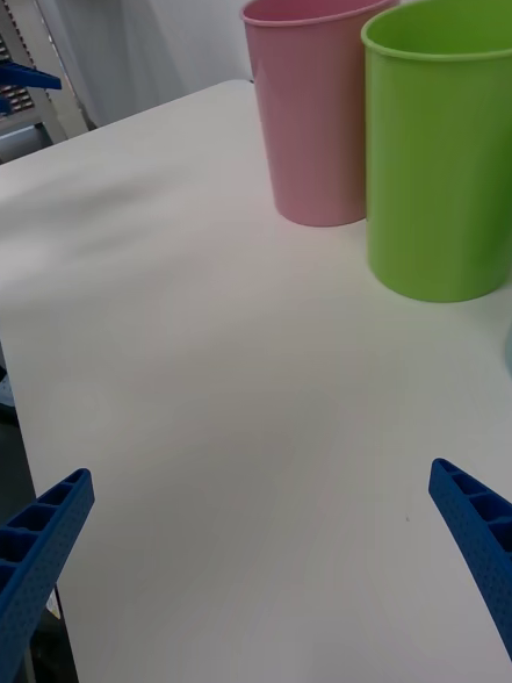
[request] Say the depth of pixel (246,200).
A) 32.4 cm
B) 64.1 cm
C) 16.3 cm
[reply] B)
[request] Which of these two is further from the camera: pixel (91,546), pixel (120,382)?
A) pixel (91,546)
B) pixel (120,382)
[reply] B)
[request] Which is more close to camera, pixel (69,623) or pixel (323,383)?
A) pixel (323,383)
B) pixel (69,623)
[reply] B)
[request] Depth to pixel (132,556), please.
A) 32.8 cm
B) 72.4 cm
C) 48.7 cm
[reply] A)
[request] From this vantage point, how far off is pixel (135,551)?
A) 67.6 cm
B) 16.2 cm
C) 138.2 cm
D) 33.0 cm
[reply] D)
